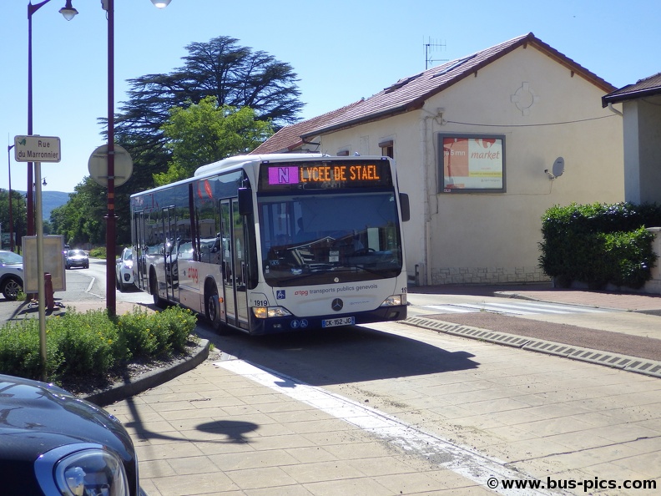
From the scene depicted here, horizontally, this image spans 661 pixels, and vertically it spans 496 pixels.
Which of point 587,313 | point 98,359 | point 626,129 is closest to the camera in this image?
point 98,359

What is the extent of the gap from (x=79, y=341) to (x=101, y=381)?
1.57 ft

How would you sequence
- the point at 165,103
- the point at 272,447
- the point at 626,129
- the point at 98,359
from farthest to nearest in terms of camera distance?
1. the point at 165,103
2. the point at 626,129
3. the point at 98,359
4. the point at 272,447

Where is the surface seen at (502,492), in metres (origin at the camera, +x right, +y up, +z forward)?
(1.16, -1.64, 5.00)

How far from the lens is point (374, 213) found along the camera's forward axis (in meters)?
11.4

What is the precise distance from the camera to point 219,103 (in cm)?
5847

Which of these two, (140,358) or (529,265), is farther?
(529,265)

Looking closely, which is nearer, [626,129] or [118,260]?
[626,129]

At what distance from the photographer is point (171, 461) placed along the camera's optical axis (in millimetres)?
5711

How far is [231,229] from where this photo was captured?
1179cm

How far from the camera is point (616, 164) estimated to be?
91.6 feet

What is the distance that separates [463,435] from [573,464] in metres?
1.11

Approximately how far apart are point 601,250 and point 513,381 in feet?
41.1

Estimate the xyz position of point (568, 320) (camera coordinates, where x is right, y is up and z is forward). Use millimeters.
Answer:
(4448, -1348, 13875)

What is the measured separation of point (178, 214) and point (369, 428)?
32.2 ft

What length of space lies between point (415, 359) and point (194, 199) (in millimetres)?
5925

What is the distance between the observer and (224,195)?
1216cm

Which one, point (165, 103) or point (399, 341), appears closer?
point (399, 341)

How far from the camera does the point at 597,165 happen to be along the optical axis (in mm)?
27484

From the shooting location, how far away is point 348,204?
444 inches

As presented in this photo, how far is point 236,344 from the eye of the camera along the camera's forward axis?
1234 cm

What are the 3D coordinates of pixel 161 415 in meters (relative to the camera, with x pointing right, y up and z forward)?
(-1.64, -1.62, 7.19)

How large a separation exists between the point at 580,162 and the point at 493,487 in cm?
2398
